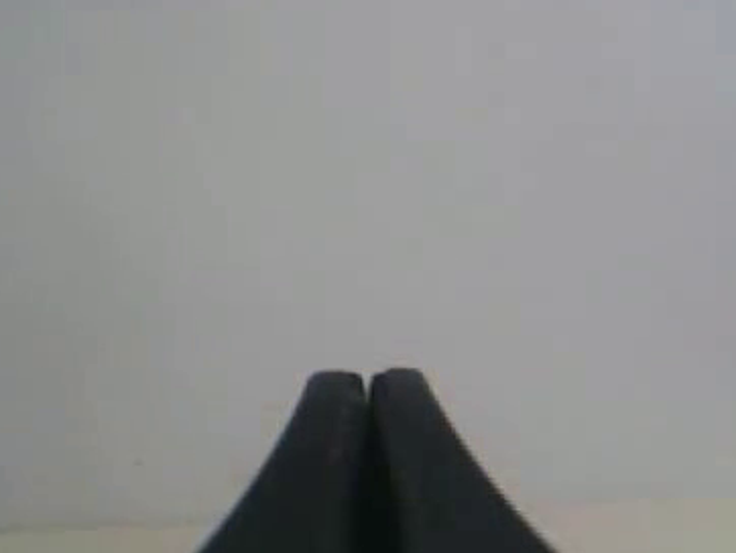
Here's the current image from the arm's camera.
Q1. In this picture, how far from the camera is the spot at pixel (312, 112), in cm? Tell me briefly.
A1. About 66.3 centimetres.

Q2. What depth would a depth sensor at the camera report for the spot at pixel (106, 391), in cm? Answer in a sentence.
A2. I'd say 71.3 centimetres.

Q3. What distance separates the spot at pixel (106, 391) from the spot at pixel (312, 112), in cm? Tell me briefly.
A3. Roughly 24.3 centimetres in a straight line.

